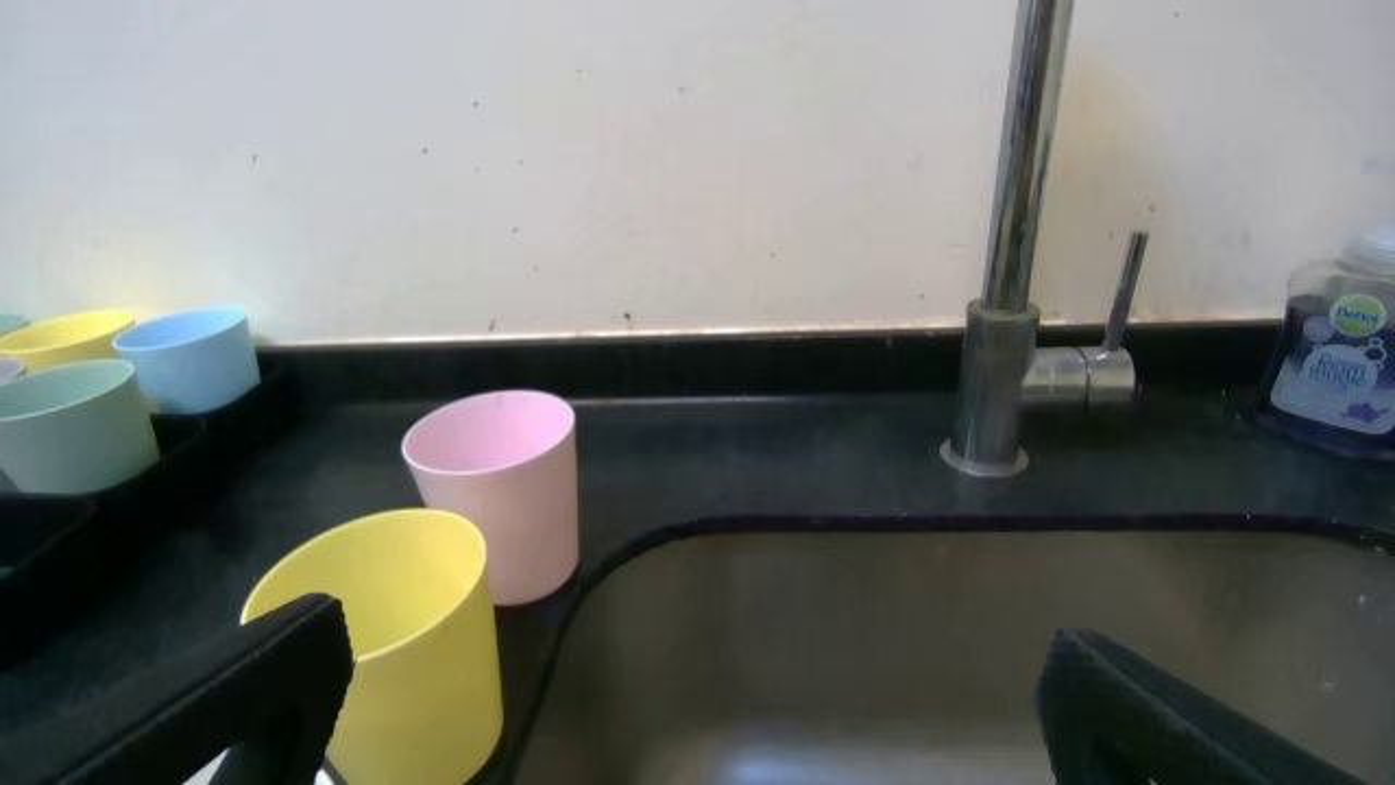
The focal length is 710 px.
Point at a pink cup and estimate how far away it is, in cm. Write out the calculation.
Position in the image: (498, 491)
Edge pixels: (423, 501), (576, 495)
Size in pixels = √((576 - 423)² + (501 - 495)²) = 153 px
Actual size ≈ 6.6 cm
Distance from the camera = focal length · actual size / size in pixels = 710 · 6.6 / 153 = 30.6 cm
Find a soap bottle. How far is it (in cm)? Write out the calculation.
Position in the image: (1341, 352)
Edge pixels: (1327, 260), (1327, 448)
Size in pixels = 448 - 260 = 188 px
Actual size ≈ 10.6 cm
Distance from the camera = focal length · actual size / size in pixels = 710 · 10.6 / 188 = 40.0 cm
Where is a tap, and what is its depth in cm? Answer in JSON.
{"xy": [1008, 243], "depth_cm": 35.4}
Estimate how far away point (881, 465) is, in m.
0.411
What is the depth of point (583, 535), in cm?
37.2
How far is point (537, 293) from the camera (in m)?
0.492
